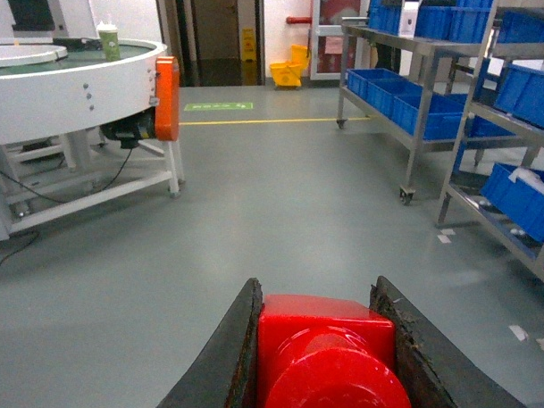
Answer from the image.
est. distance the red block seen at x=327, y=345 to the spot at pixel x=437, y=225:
2.09 m
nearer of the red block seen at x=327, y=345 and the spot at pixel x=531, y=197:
The red block seen at x=327, y=345
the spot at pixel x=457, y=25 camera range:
1.99 m
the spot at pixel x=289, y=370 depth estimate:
0.07 m
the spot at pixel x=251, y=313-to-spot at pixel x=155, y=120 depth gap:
1.81 m
